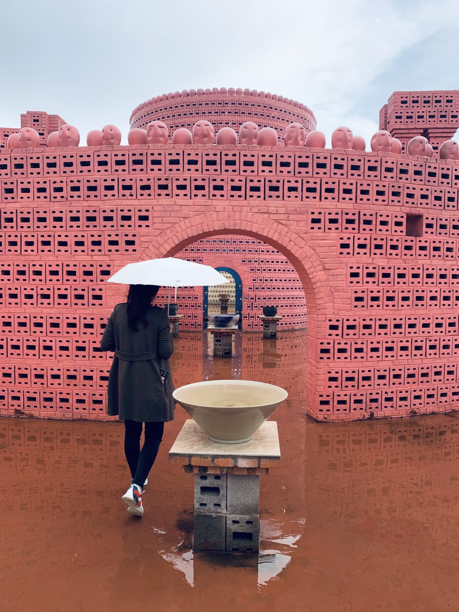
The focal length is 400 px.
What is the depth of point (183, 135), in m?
5.95
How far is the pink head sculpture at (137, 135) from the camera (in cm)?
599.2
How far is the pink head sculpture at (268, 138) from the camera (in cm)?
605.1
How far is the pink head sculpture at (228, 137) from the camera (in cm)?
597.3
